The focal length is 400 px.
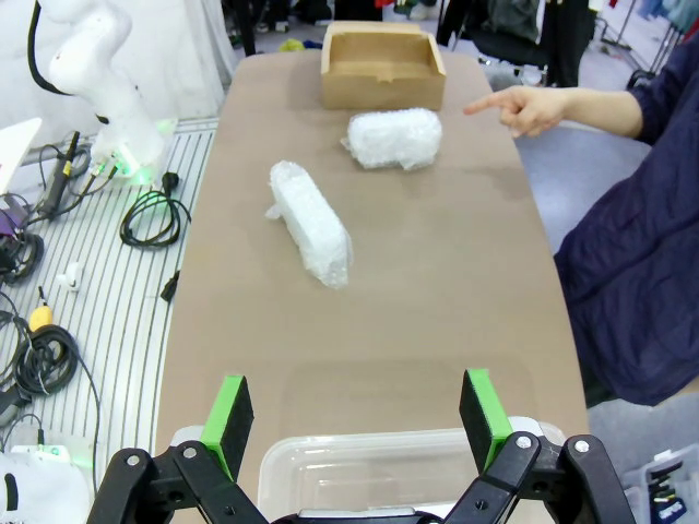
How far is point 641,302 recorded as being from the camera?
48.9cm

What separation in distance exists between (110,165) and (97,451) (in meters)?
0.650

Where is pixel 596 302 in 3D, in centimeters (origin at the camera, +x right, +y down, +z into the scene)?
(42.0, 5.5, 58.8)

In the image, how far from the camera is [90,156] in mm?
873

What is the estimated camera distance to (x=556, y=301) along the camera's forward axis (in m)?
0.558

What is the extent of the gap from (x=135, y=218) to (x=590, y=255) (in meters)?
0.929

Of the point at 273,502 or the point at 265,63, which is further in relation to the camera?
the point at 265,63

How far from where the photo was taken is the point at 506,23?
1932mm

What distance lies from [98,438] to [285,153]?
63.6cm

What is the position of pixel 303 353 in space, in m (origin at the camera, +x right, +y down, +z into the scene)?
(-0.063, 0.111, 0.527)

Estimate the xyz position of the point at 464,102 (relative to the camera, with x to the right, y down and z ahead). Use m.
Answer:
(0.249, -0.366, 0.791)

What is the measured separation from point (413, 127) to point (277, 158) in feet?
0.826

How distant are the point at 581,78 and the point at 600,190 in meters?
1.290

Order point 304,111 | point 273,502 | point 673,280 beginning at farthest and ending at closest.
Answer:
point 304,111
point 673,280
point 273,502

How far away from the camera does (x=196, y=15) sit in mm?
1578

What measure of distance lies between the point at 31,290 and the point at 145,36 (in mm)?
1433

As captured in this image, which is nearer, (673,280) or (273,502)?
(273,502)

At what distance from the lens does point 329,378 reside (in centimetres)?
50.9

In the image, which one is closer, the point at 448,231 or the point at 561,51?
the point at 448,231

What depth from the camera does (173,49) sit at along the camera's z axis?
1607 millimetres

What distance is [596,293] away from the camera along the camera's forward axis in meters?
0.604

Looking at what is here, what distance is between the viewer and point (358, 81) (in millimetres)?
711

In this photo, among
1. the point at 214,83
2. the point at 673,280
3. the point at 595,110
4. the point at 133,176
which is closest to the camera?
the point at 673,280
